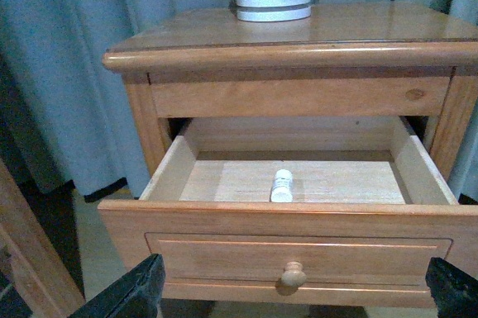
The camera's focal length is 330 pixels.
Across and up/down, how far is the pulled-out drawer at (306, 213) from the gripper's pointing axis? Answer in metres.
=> Right 0.027m, down 0.081m
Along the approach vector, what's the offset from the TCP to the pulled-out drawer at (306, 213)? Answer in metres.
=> 0.159m
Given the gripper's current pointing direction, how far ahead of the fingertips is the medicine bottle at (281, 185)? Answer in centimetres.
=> 29.7cm
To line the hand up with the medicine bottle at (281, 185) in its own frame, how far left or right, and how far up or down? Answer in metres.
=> Right 0.014m, down 0.126m
